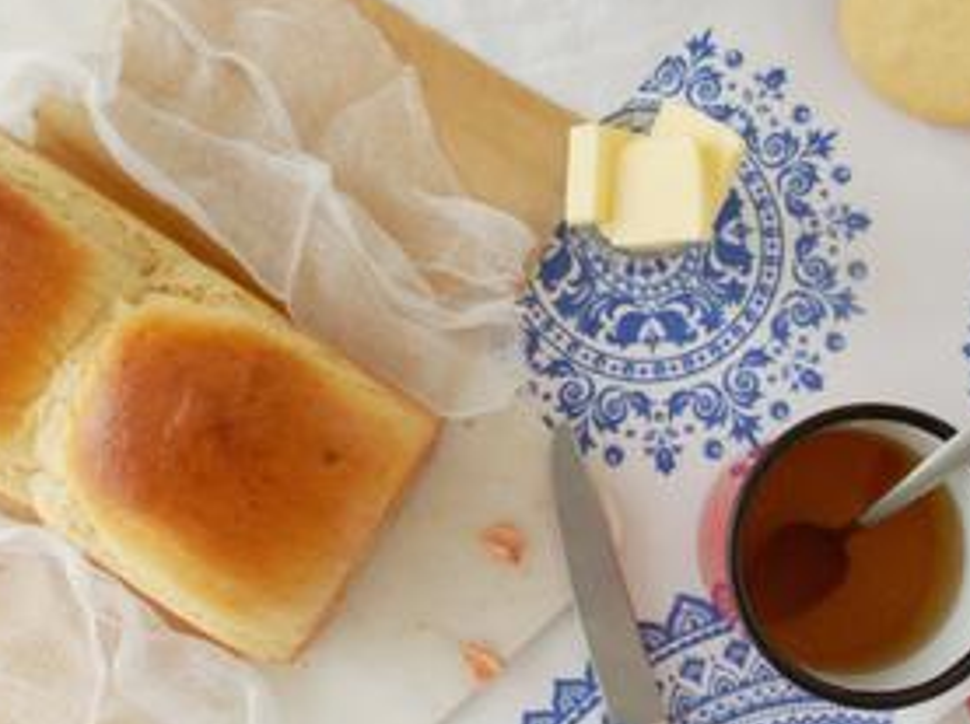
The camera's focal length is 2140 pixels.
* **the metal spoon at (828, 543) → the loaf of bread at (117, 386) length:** 21.3 cm
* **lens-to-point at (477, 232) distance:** 67.2 cm
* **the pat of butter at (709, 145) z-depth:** 64.2 cm
